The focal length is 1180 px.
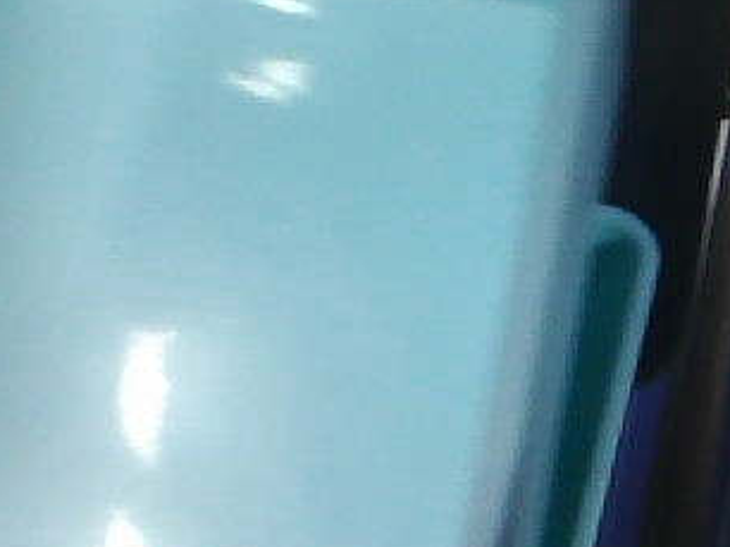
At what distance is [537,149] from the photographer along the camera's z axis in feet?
0.747

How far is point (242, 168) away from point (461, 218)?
0.043 m

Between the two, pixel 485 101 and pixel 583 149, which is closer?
pixel 583 149

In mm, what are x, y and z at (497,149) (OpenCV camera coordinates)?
(26, -24, 228)

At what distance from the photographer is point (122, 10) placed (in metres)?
0.237

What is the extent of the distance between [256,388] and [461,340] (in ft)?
0.131

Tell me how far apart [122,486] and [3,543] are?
0.024 m

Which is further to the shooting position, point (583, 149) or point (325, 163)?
point (325, 163)

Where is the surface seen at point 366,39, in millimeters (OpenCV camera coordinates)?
(0, -46, 234)

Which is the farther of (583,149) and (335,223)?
(335,223)

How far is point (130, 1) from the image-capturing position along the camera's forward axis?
0.781 ft

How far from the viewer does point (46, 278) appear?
0.225 metres

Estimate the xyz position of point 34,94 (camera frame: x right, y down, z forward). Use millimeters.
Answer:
(-64, -35, 232)

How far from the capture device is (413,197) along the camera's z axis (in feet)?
0.741

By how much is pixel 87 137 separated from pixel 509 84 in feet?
0.269

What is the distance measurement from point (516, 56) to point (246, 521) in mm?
104

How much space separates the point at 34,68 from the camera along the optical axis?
23.4 centimetres

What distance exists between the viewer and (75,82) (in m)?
0.232

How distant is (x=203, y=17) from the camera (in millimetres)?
236

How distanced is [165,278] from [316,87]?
1.86 inches

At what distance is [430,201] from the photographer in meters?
0.226
